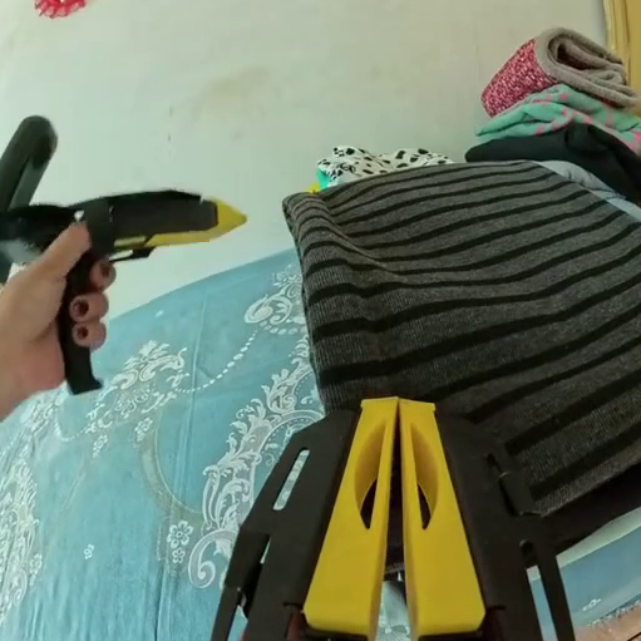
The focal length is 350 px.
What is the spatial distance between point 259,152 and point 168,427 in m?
0.844

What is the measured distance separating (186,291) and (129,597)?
0.947 m

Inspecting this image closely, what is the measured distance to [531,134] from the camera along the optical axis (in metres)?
0.768

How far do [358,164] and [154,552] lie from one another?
0.831 meters

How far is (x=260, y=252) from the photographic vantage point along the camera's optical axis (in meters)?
1.243

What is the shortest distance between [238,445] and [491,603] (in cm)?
54.5

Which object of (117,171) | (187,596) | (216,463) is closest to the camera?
(187,596)

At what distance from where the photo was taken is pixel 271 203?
1167mm

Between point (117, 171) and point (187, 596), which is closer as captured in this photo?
point (187, 596)

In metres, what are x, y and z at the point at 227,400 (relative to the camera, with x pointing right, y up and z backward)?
(-0.177, -0.143, -0.651)

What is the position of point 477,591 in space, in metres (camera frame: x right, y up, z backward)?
(0.028, -0.050, -0.048)

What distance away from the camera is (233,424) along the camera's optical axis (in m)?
0.590

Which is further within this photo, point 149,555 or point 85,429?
point 85,429

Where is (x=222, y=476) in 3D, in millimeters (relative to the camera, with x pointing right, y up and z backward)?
(-157, -225, -499)

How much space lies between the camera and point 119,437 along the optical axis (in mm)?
662

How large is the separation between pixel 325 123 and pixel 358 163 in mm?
368

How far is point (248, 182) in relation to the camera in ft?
3.685

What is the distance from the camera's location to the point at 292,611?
0.169 feet

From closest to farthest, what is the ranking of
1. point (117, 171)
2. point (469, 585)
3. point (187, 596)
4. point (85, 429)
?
1. point (469, 585)
2. point (187, 596)
3. point (85, 429)
4. point (117, 171)

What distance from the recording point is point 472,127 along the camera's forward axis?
107.3cm

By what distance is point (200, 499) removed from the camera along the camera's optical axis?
1.546 ft

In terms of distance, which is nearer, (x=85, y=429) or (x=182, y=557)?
(x=182, y=557)

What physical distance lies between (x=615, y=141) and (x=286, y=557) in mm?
1040
